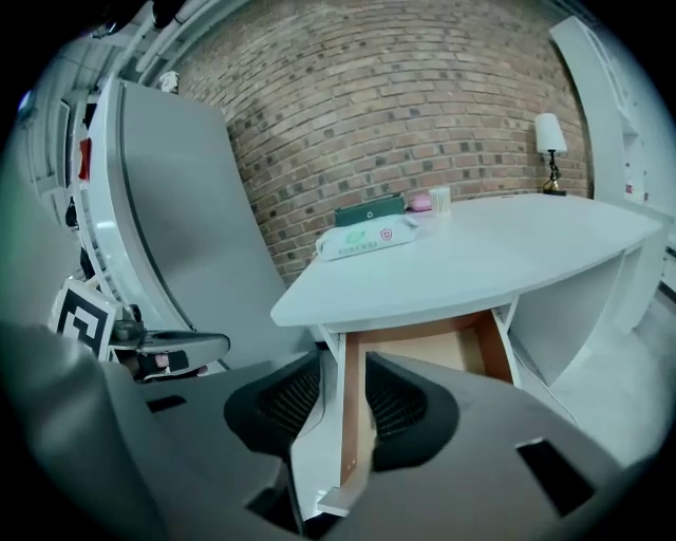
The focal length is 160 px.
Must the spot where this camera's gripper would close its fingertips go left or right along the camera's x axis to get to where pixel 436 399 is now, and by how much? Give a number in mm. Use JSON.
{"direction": "right", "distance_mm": 45}

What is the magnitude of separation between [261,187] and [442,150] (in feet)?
2.786

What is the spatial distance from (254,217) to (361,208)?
0.518m

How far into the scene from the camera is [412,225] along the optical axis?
268 millimetres

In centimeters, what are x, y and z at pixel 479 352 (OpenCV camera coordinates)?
(31.1, 17.9, 27.1)

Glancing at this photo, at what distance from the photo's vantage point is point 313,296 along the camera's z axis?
0.709ft

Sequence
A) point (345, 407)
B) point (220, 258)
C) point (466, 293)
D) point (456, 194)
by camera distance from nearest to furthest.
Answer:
point (466, 293)
point (345, 407)
point (220, 258)
point (456, 194)

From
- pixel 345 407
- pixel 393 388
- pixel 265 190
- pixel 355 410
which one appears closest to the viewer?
pixel 393 388

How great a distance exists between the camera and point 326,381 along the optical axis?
854mm

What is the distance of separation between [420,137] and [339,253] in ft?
2.159

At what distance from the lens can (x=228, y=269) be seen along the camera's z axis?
1.691 feet

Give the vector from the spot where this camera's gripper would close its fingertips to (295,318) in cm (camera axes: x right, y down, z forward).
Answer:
(-4.8, 0.1, 7.6)

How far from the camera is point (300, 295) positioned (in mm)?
229

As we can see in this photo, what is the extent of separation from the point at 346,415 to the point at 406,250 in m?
0.302

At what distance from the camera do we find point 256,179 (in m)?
0.675

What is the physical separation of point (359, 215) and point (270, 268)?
50.6 centimetres

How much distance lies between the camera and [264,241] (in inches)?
32.45

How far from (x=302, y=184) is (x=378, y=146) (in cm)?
37.1

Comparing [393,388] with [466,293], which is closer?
[393,388]

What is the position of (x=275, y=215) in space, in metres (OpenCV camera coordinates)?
(-0.334, -0.294, 0.748)

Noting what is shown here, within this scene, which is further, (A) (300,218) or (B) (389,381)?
(A) (300,218)

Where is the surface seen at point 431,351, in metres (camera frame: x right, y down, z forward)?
(0.204, 0.178, 0.313)

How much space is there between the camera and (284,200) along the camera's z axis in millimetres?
709

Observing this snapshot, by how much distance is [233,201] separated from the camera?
0.574 meters

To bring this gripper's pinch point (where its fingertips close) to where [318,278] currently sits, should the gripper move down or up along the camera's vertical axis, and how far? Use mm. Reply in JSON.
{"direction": "up", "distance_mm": 44}

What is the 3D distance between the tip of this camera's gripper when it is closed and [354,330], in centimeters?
14.9
